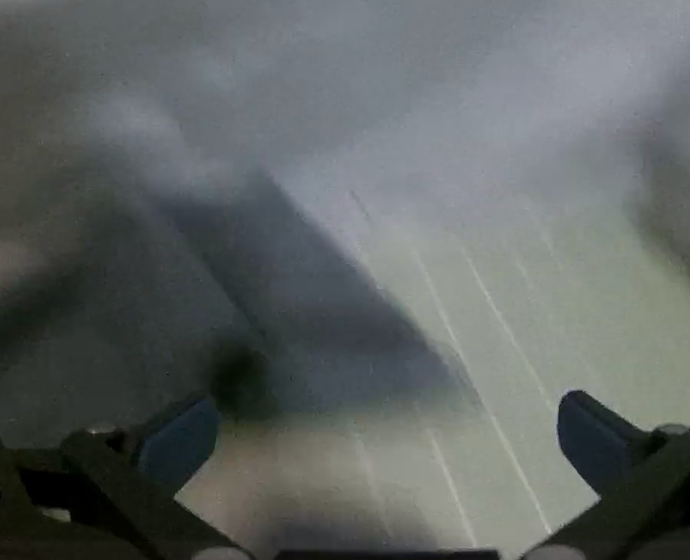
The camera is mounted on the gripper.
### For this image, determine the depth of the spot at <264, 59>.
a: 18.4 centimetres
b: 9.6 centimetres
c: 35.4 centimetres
c

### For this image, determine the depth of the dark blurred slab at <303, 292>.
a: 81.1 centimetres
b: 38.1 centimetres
b

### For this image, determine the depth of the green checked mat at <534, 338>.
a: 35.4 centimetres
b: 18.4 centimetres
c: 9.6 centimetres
a

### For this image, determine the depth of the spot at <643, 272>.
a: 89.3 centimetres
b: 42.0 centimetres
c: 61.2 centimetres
b

